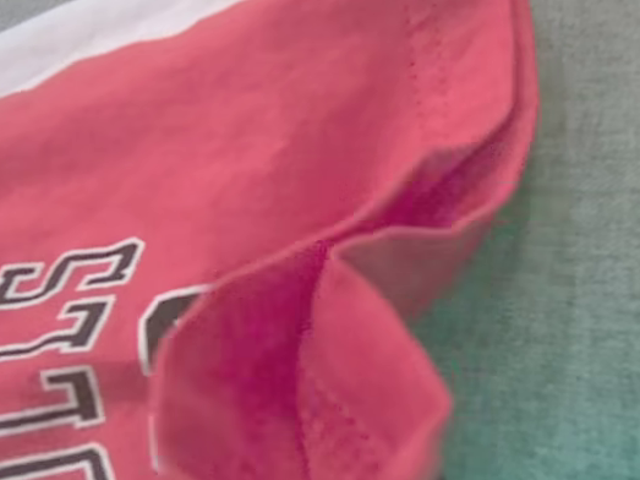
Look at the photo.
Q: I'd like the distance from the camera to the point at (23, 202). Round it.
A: 0.11 m
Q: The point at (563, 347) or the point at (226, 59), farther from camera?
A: The point at (226, 59)
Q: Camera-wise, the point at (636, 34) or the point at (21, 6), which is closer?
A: The point at (636, 34)
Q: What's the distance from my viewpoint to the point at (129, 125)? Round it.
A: 0.11 m
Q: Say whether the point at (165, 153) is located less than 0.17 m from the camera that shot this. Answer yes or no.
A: Yes
